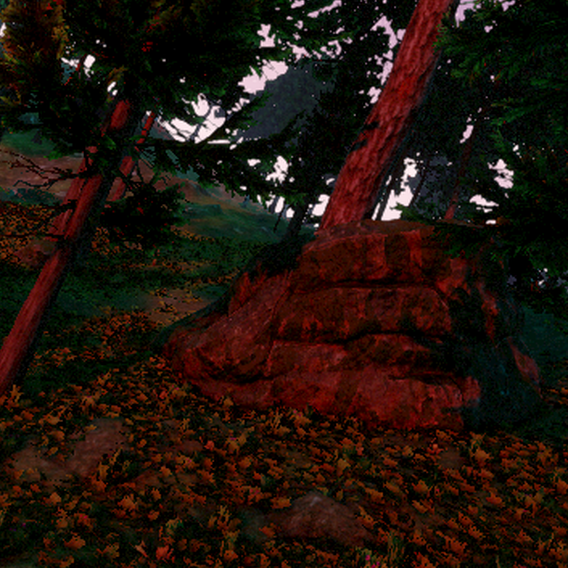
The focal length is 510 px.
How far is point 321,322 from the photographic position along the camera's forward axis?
12797 millimetres

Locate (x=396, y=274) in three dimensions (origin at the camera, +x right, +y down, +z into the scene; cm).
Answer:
(287, -28, 1280)

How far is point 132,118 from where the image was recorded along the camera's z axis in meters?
12.3

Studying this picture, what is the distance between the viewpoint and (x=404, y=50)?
1554cm

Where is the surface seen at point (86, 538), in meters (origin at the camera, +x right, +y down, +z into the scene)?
(-2.53, 3.26, 7.10)

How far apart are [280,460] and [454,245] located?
17.5 feet

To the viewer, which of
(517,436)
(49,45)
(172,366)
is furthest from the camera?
(172,366)

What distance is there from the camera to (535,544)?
7323 mm

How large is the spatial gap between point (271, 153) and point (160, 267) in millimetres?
17793

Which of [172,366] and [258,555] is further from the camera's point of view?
[172,366]

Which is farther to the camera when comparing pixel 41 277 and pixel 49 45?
pixel 41 277

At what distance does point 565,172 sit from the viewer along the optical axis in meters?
14.5

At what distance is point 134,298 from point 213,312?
7.36 m

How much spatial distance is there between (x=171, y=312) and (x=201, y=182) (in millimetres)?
10649

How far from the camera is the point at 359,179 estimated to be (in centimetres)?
1555

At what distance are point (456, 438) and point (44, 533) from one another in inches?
319

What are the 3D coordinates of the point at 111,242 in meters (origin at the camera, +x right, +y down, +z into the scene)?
(-3.88, -1.00, 12.00)

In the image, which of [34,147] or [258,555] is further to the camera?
[34,147]

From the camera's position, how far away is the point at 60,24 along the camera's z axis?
913 cm

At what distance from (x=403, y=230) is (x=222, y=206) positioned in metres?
43.1

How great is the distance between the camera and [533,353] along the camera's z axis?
18316 millimetres

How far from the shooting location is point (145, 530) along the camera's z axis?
309 inches

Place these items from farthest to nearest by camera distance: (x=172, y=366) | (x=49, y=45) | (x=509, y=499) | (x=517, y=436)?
(x=172, y=366)
(x=517, y=436)
(x=49, y=45)
(x=509, y=499)
